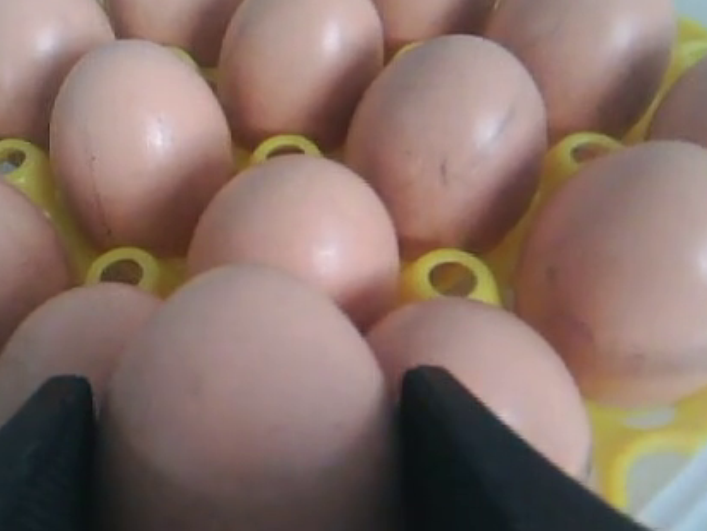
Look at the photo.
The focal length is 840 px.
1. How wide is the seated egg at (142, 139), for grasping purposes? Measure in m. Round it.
About 0.04 meters
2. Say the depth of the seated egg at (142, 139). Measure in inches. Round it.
About 7 inches
